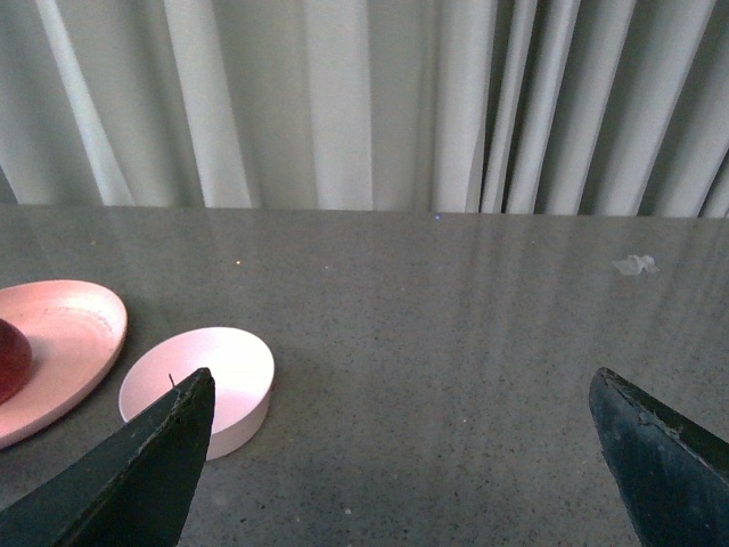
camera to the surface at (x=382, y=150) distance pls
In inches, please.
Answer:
26.2 inches.
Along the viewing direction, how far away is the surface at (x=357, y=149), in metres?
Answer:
0.662 metres.
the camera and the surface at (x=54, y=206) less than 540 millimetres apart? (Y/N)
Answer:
N.
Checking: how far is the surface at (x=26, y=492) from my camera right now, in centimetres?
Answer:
32.6 centimetres.
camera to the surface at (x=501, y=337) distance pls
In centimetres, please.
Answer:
46.7 centimetres.
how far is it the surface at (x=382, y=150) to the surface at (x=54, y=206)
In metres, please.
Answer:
0.560 metres.
